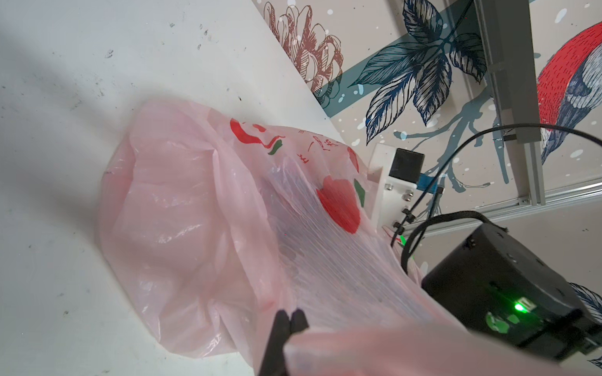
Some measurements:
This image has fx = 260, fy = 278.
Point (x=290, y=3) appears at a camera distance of 53.7 centimeters.
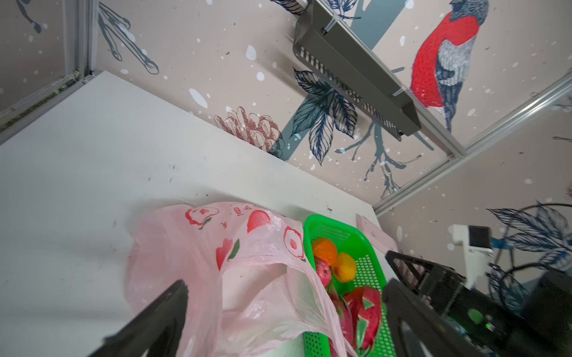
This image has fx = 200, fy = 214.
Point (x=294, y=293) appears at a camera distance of 37.6 centimeters.
